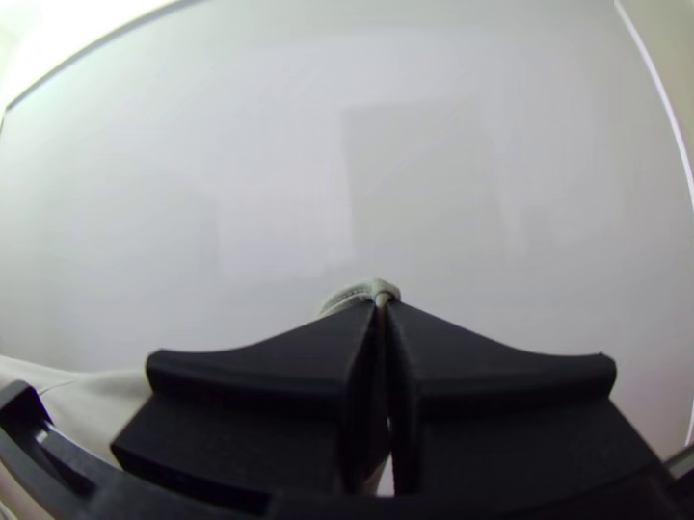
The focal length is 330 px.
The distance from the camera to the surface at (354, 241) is 444 millimeters.
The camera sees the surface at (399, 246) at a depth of 440 millimeters.
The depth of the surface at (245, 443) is 36 millimeters.
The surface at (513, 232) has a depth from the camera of 429 millimeters.
